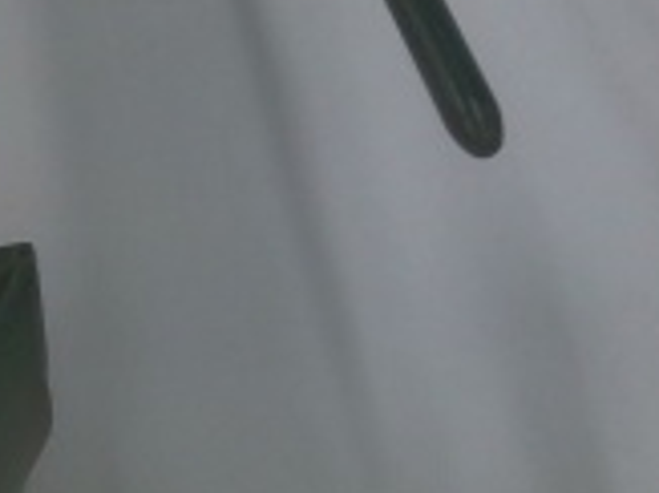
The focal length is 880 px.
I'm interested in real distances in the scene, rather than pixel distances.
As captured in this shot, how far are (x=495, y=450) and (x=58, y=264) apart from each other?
97mm

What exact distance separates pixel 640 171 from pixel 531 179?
0.02 m

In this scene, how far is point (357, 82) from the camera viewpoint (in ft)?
0.61

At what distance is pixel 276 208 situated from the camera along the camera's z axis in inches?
7.19

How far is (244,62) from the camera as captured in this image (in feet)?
0.62

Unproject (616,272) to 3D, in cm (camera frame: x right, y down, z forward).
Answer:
(5.7, 0.5, 17.2)

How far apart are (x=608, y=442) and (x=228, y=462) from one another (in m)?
0.07

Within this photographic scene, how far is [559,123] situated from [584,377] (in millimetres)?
51

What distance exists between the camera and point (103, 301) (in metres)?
0.18

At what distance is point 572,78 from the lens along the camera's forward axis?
18.0 centimetres

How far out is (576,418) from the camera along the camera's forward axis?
16.9 centimetres

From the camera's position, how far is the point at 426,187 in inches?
7.07

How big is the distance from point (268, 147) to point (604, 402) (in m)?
0.09

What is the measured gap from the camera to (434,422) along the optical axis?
0.17 meters

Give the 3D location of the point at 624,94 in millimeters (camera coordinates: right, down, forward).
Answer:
(61, -31, 178)

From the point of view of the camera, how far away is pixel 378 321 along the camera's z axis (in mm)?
176

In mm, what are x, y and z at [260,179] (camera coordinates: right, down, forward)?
(-14, -14, 184)

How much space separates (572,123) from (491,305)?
0.04 meters
